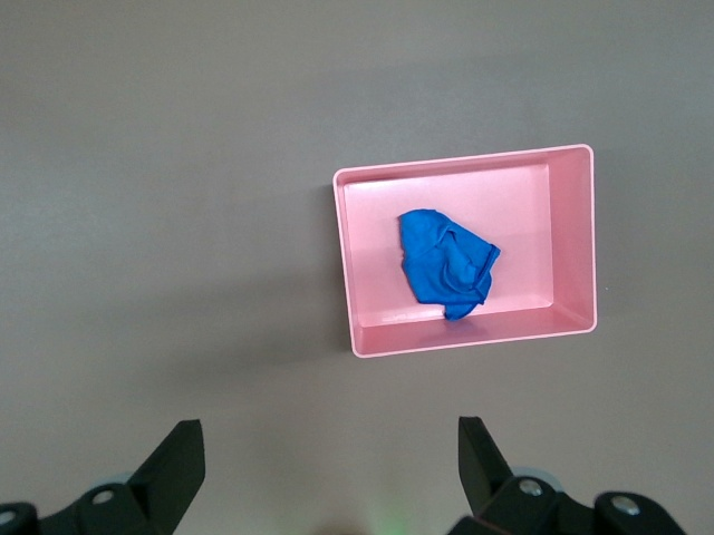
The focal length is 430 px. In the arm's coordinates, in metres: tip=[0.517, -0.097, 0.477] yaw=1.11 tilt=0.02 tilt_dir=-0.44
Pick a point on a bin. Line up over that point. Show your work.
Bin: pixel (346, 279)
Where the gripper would land: (348, 270)
Offset right in the picture ≈ -0.002 m
Offset up in the picture ≈ -0.009 m
Picture right, in the arm's axes = (cos(yaw), sin(yaw)) = (cos(1.11), sin(1.11)) = (0.445, 0.896)
Picture up, in the arm's axes = (-sin(yaw), cos(yaw)) = (-0.896, 0.445)
Move = offset right × picture right + offset up × picture up = -0.002 × (0.445, 0.896) + (-0.009) × (-0.896, 0.445) = (0.007, -0.006) m
New position = tip + move = (0.517, -0.097) + (0.007, -0.006) = (0.524, -0.103) m
Distance to move = √(0.007² + (-0.006)²) = 0.009 m
Lined up to begin with (within 0.02 m)? 0.009 < 0.02, so yes
